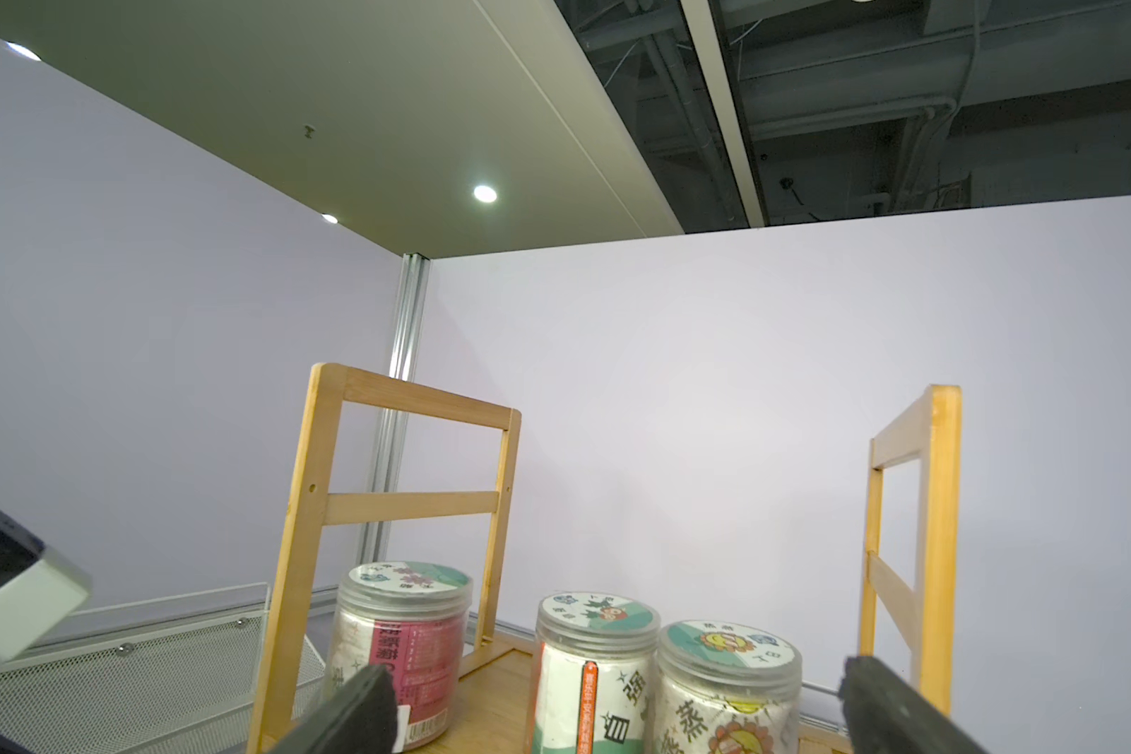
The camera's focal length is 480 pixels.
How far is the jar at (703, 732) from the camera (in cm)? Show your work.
Actual size ≈ 7.9 cm
Edges: (652, 730), (798, 737)
Apparent size = sqrt((798 - 652)^2 + (737 - 730)^2) = 146 px
Distance = focal length * actual size / apparent size = 480 * 7.9 / 146 = 26.0 cm
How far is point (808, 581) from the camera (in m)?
0.547
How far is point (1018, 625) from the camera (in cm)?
47.2
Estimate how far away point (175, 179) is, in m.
0.544
